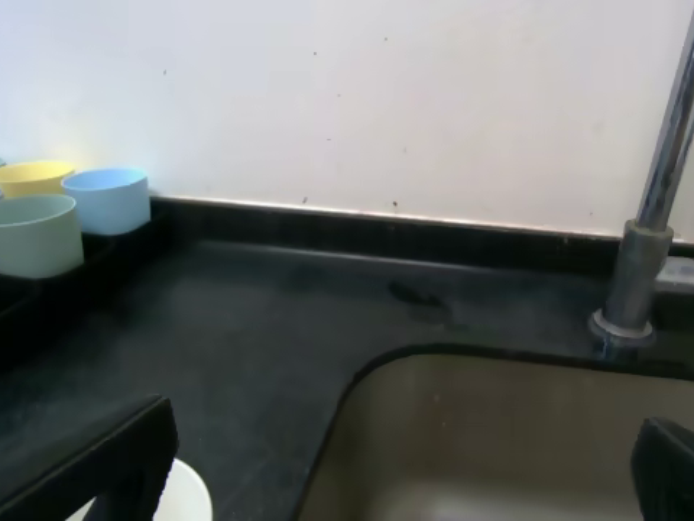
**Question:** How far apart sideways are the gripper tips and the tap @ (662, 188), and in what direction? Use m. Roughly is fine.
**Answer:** Right by 0.19 meters

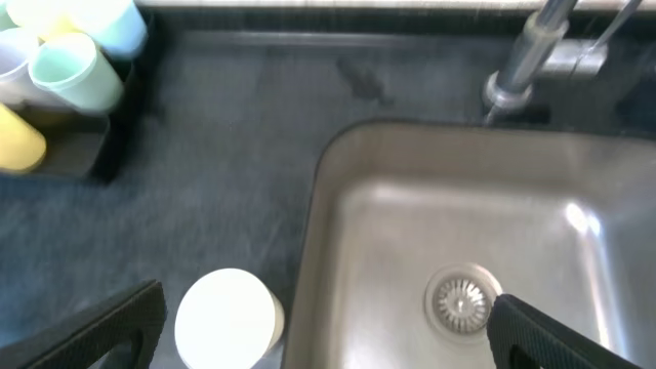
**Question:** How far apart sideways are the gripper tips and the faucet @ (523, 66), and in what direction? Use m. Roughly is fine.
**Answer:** Right by 0.20 meters

